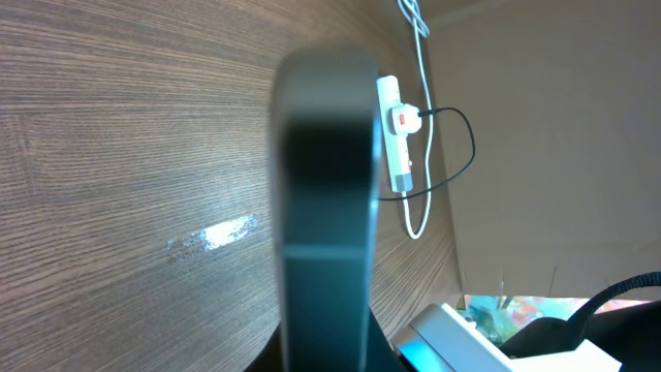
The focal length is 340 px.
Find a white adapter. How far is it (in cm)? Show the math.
Location: (400, 119)
Opposite edges: (394, 77), (411, 188)
Size in the image = sqrt((411 - 394)^2 + (188 - 77)^2) = 112 px
Actual size ≈ 19.7 cm
Distance = focal length * actual size / size in the image = 340 * 19.7 / 112 = 59.8 cm
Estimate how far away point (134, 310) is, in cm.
21.2
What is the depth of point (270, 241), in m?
0.320
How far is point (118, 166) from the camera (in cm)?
21.3
